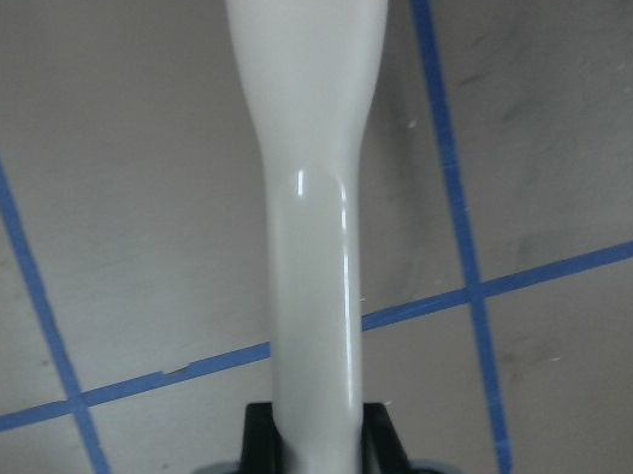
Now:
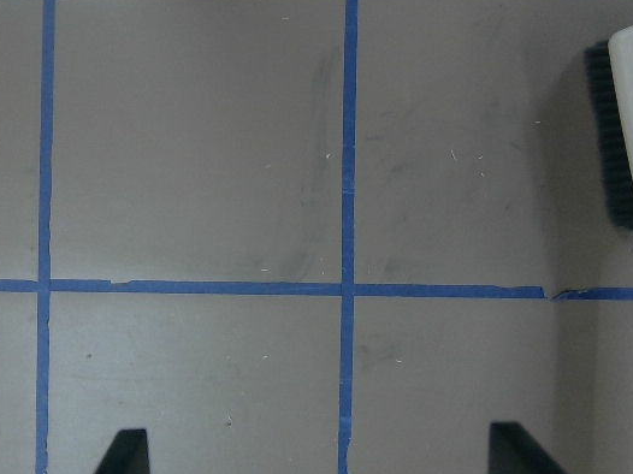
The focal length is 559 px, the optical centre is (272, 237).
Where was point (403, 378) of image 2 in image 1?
[566, 375]
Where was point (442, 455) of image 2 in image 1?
[626, 445]
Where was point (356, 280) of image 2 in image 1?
[484, 278]
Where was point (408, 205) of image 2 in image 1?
[533, 160]
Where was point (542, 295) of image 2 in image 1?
out of view
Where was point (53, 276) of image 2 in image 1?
[86, 388]
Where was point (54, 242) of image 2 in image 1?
[71, 347]
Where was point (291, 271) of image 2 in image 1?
[397, 290]
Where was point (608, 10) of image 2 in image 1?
out of view
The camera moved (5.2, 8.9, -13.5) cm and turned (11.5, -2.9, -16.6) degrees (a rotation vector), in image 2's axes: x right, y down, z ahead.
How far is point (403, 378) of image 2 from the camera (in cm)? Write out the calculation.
Match in image 1: (566, 375)
Lens distortion: small
Corrected for the turn = (566, 375) rotated by (-11.5, 2.9, 16.6) degrees = (556, 602)
Parallax in y = 602 − 378 = 224 px
Pixels from centre = 602 − 237 = 365 px
Depth = (focal length × move down − pixels from centre × move ahead) ÷ parallax = (559 × 8.9 − 365 × (-13.5)) ÷ 224 = (4975.1 − (-4927.5)) ÷ 224 = 9902.6 ÷ 224 = 44.2 cm
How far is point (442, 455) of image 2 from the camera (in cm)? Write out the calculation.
Match in image 1: (626, 445)
Lens distortion: small
Corrected for the turn = (626, 445) rotated by (-11.5, 2.9, 16.6) degrees = (610, 712)
Parallax in y = 712 − 455 = 257 px
Pixels from centre = 712 − 237 = 475 px
Depth = (focal length × move down − pixels from centre × move ahead) ÷ parallax = (559 × 8.9 − 475 × (-13.5)) ÷ 257 = (4975.1 − (-6412.5)) ÷ 257 = 11387.6 ÷ 257 = 44.3 cm
